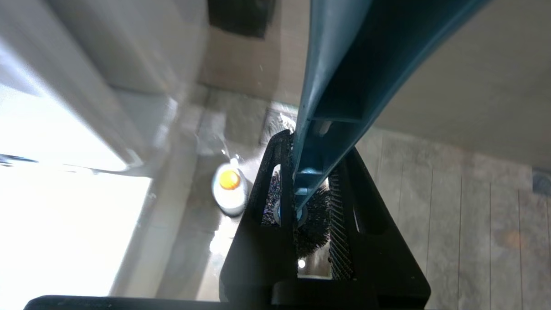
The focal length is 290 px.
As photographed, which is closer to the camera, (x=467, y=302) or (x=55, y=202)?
(x=55, y=202)

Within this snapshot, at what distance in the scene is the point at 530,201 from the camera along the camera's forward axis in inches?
29.58

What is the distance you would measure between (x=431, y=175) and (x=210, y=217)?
568 mm

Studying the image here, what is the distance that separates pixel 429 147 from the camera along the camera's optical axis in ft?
2.52

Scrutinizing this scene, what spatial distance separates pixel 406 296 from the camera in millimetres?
66

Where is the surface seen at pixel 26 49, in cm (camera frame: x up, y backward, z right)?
(4.9, -13.7, -11.5)

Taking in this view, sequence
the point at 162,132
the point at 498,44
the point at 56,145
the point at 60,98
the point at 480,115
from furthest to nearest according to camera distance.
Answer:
the point at 480,115, the point at 498,44, the point at 162,132, the point at 56,145, the point at 60,98

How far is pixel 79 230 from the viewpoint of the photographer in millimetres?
272

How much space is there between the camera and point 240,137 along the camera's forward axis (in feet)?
2.48

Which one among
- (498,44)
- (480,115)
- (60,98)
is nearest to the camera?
(60,98)

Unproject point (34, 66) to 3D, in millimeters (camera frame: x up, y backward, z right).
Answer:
(43, -144, -117)

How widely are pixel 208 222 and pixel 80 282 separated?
0.43m

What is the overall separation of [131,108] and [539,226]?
38.19 inches

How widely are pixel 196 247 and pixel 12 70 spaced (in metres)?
0.59

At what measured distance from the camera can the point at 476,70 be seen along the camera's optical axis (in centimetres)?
47.1

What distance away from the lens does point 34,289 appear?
0.26 m

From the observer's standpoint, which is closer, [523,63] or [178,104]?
[178,104]

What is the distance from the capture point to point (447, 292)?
658mm

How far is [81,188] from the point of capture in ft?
0.92

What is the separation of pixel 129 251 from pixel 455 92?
0.58 meters

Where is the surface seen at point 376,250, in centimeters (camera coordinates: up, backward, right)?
(-2.5, -7.6, 2.7)

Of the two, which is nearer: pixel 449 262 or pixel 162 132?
pixel 162 132

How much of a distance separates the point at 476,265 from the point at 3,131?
0.88 metres
